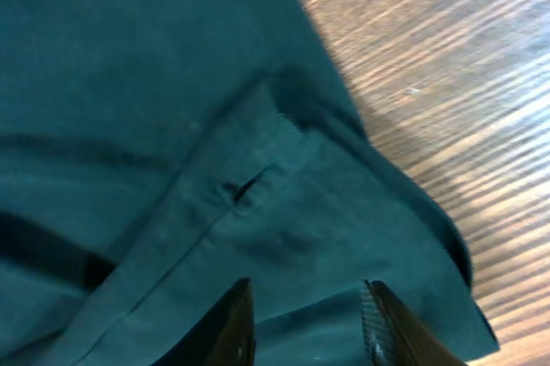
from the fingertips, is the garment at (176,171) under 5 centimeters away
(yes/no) no
